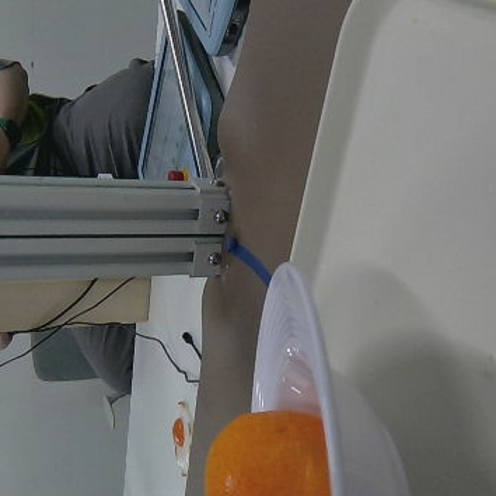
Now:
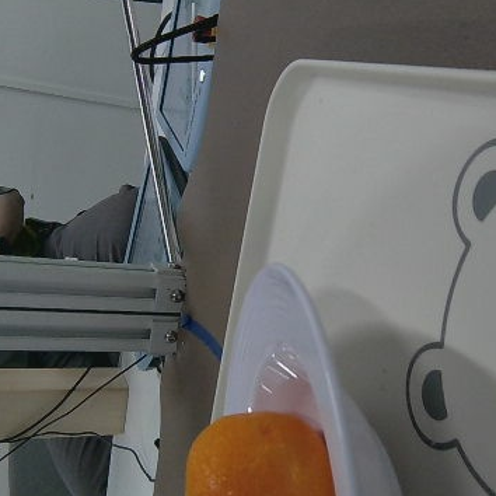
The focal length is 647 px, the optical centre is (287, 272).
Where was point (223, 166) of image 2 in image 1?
[273, 77]
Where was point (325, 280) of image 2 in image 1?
[412, 238]
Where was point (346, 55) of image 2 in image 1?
out of view
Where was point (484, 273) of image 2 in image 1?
out of view
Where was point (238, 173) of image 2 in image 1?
[294, 89]
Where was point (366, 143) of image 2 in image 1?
[475, 87]
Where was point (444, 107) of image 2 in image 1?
out of view
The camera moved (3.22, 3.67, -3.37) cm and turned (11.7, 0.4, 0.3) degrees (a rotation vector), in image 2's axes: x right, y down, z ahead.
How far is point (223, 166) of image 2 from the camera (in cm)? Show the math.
Same point in image 1: (273, 77)
Lens distortion: small
Without the rotation = (273, 77) rotated by (-11.7, -0.4, -0.3) degrees = (268, 215)
Disparity in y = 215 - 166 = 49 px
Pixels from centre = 215 - 272 = -57 px
Depth = (focal length * move down - pixels from centre * move ahead) / disparity = (647 * 3.67 - (-57) * (-3.37)) / 49 = (2374.49 - 192.09) / 49 = 2182.4 / 49 = 44.5 cm
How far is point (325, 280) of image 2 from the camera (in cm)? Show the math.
Same point in image 1: (412, 238)
Lens distortion: small
Without the rotation = (412, 238) rotated by (-11.7, -0.4, -0.3) degrees = (409, 370)
Disparity in y = 370 - 280 = 90 px
Pixels from centre = 370 - 272 = 98 px
Depth = (focal length * move down - pixels from centre * move ahead) / disparity = (647 * 3.67 - 98 * (-3.37)) / 90 = (2374.49 - (-330.26)) / 90 = 2704.75 / 90 = 30.1 cm
